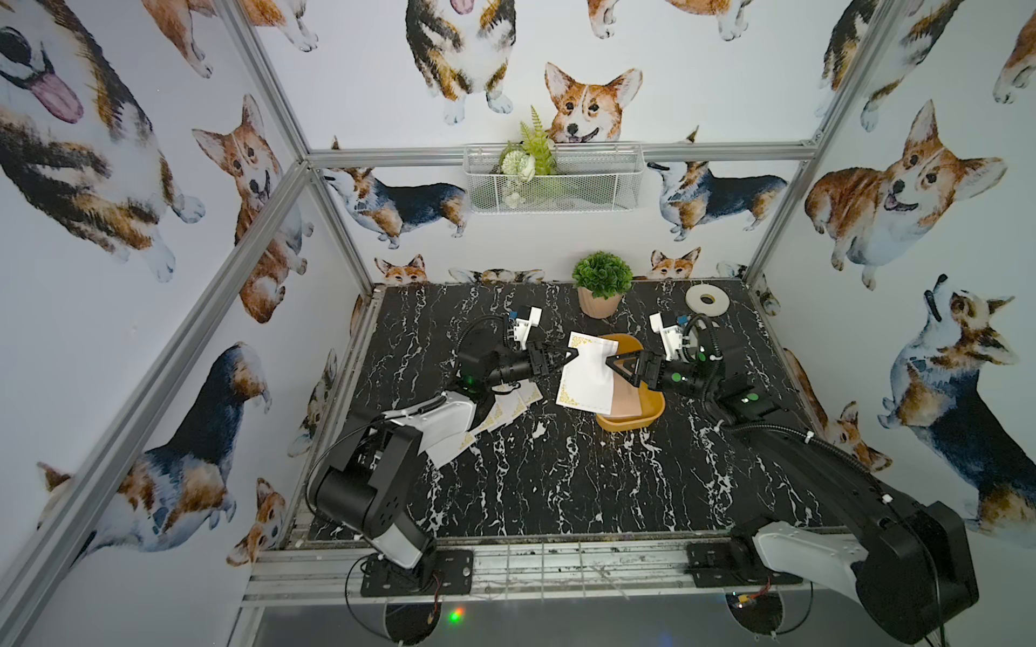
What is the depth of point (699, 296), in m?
1.21
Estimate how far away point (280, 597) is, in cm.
73.7
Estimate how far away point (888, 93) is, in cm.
77.9
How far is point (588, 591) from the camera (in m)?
0.74
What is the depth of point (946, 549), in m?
0.43
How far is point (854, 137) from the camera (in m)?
0.90
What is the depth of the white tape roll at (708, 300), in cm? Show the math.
Actual size: about 13.1 cm
Edges: (685, 300), (730, 300)
Apparent size = 730 - 685 = 45 px
Focal length: about 400 px
Distance from the camera = focal length * actual size / apparent size = 400 * 13.1 / 45 = 116.4 cm
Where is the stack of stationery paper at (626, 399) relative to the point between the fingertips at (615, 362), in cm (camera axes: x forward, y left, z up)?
20.2, -6.2, -11.3
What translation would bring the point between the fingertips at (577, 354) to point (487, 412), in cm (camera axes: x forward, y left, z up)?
-7.7, 16.5, -9.5
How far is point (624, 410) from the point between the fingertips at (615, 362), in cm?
22.9
